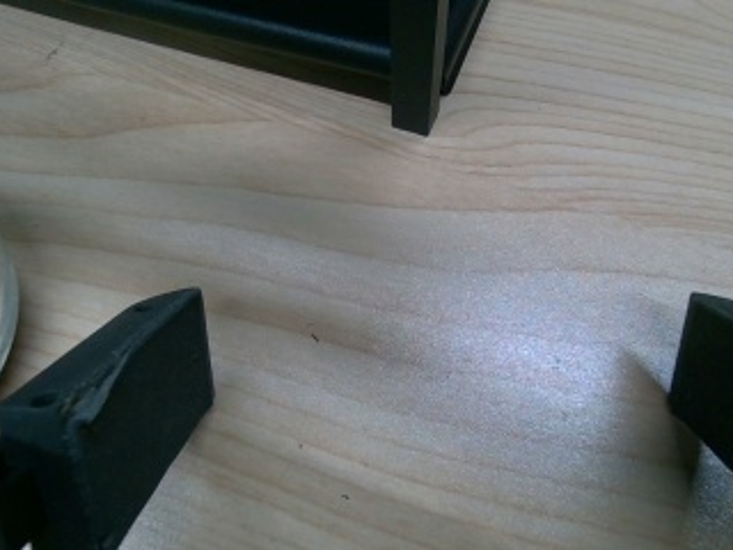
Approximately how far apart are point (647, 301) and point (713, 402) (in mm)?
49

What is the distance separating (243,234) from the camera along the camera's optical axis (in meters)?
0.142

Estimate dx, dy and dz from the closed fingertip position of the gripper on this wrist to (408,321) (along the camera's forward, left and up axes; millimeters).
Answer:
(17, 4, -6)

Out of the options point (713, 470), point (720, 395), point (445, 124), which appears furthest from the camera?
point (445, 124)

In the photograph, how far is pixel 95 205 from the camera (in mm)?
151

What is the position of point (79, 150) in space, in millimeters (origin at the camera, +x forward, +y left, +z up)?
(158, 89, 39)

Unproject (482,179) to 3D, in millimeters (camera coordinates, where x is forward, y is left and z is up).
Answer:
(141, -33, 27)

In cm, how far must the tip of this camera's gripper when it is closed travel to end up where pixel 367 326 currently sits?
2.4

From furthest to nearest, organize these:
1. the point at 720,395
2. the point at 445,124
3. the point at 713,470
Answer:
the point at 445,124 → the point at 713,470 → the point at 720,395

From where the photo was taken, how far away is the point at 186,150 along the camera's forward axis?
155 millimetres

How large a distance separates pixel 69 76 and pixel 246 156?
72mm

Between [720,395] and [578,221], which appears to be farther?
[578,221]

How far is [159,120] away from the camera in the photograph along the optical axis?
16.0 centimetres

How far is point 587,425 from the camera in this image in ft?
0.376

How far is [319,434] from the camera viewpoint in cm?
12.1

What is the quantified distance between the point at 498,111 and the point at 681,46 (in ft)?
0.208

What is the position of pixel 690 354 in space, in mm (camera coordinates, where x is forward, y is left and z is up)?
(83, -57, -14)

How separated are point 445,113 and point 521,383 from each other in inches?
3.24

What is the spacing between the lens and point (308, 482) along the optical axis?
117 mm

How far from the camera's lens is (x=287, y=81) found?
0.160 metres

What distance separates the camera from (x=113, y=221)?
14.8 centimetres

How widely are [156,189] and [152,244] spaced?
0.059ft

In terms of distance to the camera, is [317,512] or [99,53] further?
[99,53]

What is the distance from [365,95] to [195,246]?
0.069 metres

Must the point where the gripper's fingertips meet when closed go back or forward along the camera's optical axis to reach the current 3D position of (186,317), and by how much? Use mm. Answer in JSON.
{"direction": "back", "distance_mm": 28}

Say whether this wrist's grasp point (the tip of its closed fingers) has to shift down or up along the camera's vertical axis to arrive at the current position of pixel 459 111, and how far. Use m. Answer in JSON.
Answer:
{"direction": "up", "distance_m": 0.056}

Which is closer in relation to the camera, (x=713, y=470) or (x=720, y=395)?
(x=720, y=395)
